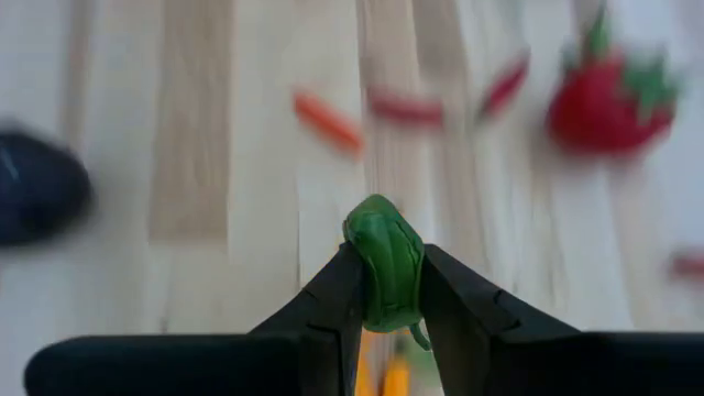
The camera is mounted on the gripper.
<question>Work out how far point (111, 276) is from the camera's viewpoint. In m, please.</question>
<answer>0.203 m, roughly.</answer>
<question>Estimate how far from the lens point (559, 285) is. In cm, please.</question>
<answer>I'd say 23.3 cm.</answer>
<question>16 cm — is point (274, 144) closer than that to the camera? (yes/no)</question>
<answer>No</answer>
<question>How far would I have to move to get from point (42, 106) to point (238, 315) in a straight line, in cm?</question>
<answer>Close to 17.6 cm.</answer>
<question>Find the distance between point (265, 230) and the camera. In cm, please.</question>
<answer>Depth: 21.9 cm.</answer>
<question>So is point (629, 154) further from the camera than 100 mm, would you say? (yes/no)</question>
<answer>Yes</answer>
